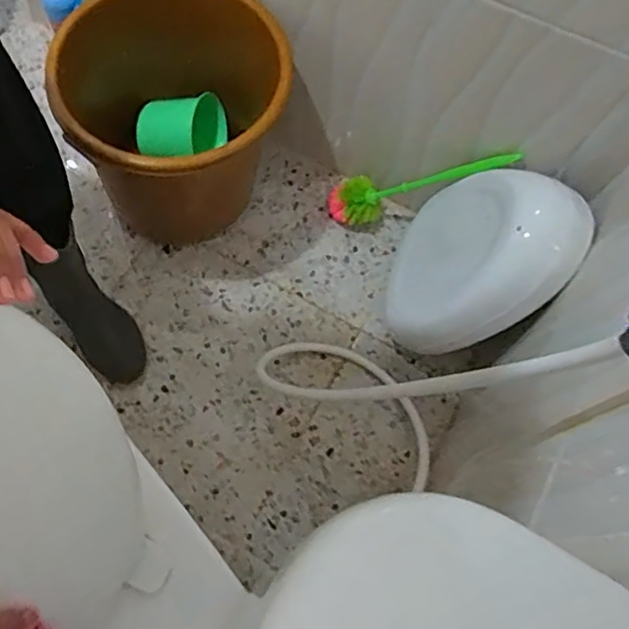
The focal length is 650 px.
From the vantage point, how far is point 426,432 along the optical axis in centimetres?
108.5

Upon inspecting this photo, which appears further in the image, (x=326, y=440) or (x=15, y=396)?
(x=326, y=440)

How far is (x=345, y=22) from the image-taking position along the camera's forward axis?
948mm

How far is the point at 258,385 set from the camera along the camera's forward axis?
1084 mm

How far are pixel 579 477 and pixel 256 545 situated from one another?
1.637 feet

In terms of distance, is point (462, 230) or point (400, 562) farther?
point (462, 230)

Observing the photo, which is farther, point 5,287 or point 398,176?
point 398,176

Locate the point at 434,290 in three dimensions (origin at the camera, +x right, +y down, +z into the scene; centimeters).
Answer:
(19.2, -4.2, 113.1)

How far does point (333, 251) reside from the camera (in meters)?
1.19

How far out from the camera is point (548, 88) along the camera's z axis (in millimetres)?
852

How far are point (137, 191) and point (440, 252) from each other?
0.51 metres

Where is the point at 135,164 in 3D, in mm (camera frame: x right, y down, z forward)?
(-238, -199, 827)

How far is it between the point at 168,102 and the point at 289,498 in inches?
26.84

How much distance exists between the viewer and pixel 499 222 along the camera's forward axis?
987 millimetres

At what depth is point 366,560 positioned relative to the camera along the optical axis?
310 mm

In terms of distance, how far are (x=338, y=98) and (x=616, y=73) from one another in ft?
1.36

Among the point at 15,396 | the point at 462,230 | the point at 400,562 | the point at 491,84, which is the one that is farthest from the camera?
the point at 462,230

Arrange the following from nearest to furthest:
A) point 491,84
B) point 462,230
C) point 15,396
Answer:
point 15,396, point 491,84, point 462,230

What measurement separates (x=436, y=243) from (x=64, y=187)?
0.62m

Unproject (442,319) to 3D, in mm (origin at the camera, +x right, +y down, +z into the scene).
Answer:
(203, 6, 1127)

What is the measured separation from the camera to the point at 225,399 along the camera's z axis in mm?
1071

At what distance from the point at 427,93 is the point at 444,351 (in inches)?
16.37

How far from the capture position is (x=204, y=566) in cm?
61.0
